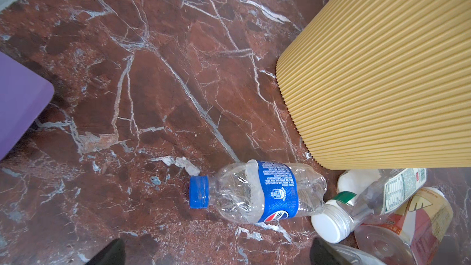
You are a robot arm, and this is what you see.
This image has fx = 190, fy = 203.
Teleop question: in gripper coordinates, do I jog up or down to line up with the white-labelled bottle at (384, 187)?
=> down
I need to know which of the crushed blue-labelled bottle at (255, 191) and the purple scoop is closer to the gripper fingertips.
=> crushed blue-labelled bottle
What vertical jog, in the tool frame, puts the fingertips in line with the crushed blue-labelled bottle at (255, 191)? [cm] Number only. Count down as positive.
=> 3.8
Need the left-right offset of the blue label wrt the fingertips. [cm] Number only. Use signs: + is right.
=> 6.7
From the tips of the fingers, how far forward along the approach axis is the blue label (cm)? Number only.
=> 10.1
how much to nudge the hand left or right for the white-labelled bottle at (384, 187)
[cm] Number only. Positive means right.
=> 21.5
